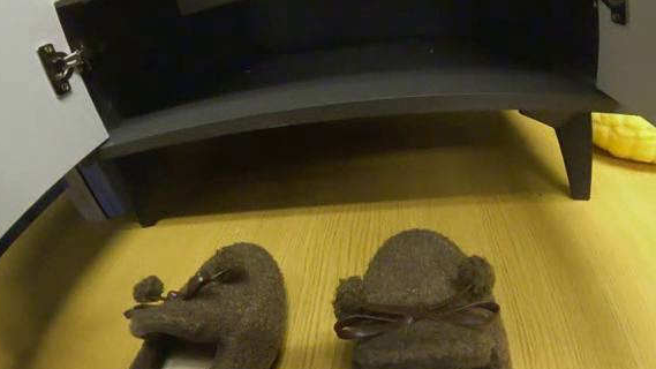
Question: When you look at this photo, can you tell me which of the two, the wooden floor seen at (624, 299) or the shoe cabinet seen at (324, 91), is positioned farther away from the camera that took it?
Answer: shoe cabinet

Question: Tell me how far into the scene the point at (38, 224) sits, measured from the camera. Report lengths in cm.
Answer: 48.0

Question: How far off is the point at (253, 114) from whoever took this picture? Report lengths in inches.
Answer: 10.7

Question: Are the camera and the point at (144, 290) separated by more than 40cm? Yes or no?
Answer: no

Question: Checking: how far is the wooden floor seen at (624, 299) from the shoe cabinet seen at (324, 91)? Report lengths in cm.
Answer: 29.5

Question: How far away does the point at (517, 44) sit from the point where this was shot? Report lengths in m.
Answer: 0.382

